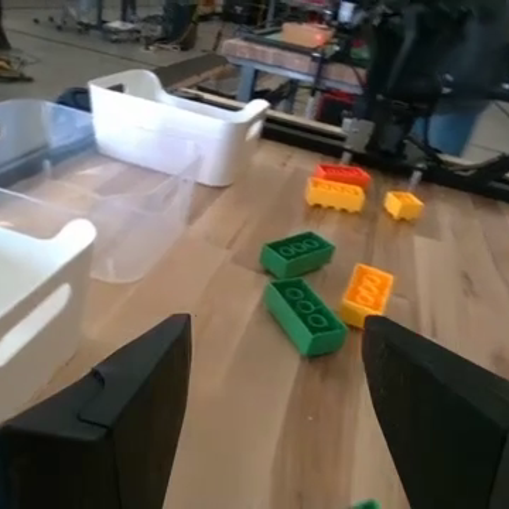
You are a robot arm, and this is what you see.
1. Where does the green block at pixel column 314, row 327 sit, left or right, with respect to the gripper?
right
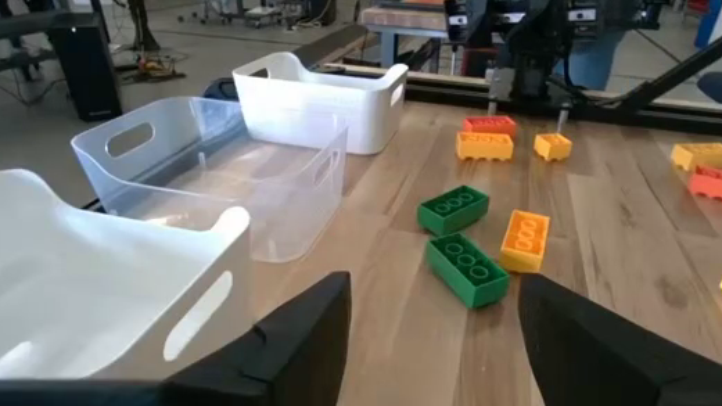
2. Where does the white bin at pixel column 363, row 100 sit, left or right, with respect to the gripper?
left
